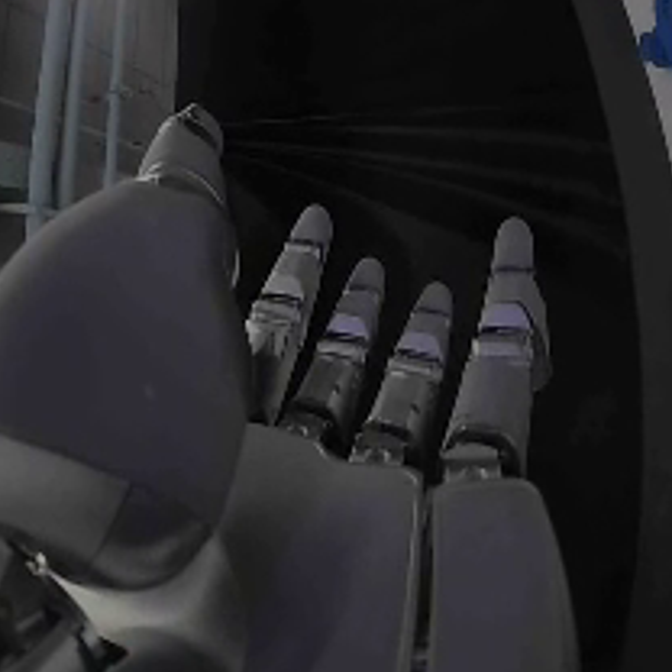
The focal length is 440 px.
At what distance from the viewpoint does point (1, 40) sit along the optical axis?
1631 mm

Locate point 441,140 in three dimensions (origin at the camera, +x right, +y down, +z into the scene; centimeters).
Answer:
(31.9, -42.6, 121.9)

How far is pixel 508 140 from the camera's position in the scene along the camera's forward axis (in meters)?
1.144

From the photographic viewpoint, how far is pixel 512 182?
109.4 centimetres

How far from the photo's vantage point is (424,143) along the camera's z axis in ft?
3.967

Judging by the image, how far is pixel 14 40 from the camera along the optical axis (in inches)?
67.04

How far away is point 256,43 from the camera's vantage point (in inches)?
56.43

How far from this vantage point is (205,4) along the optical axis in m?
1.442

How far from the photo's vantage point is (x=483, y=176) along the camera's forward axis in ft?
3.695

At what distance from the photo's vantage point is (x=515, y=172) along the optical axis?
1101mm
